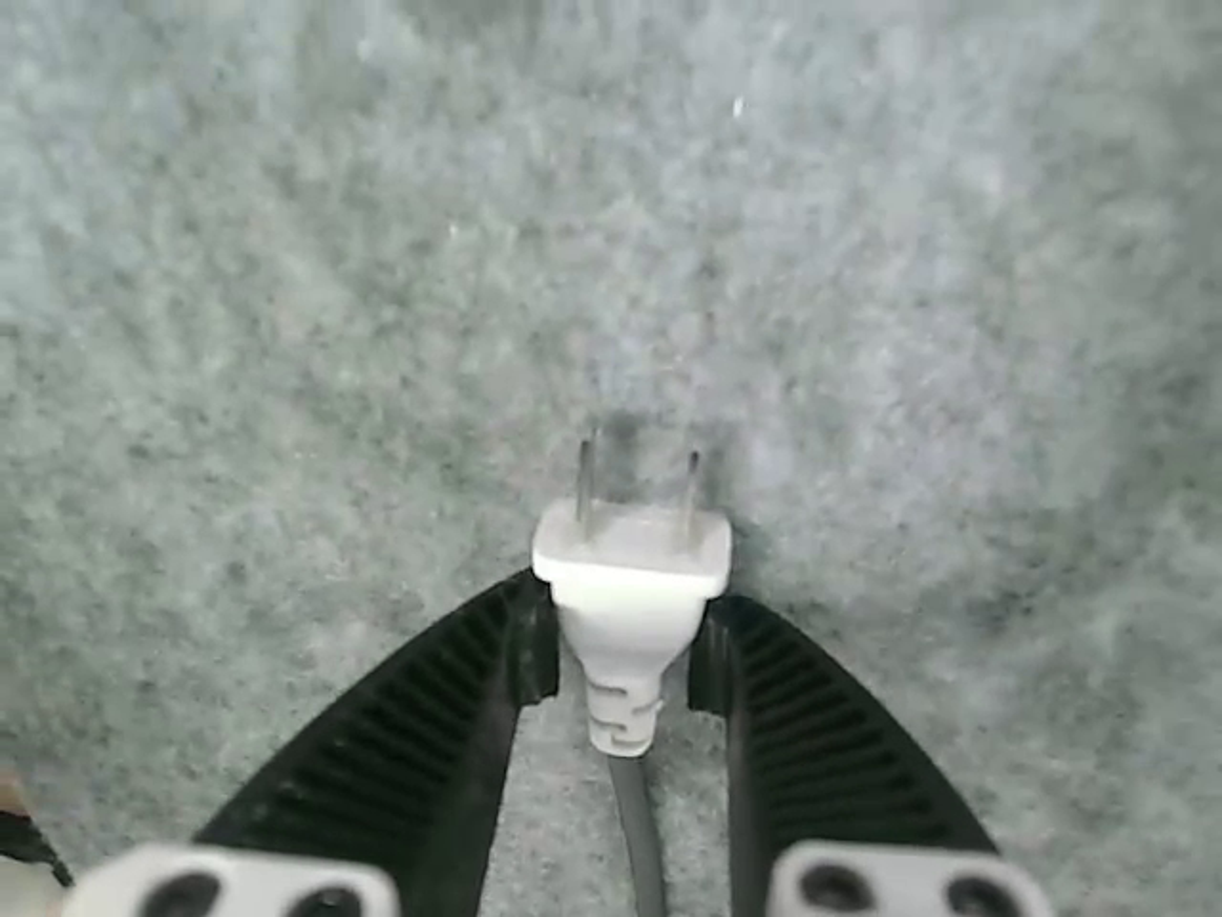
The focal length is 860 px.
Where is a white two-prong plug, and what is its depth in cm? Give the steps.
Location: (631, 554)
Endpoints: (562, 627), (730, 570)
Size in the image = √((730 − 562)² + (627 − 570)²) = 177 px
Physical size ≈ 2.5 cm
Depth = focal length × physical size ÷ size in the image = 860 × 2.5 ÷ 177 = 12.1 cm
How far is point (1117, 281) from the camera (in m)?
0.11
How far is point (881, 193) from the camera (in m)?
0.11
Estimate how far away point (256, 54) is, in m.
0.10
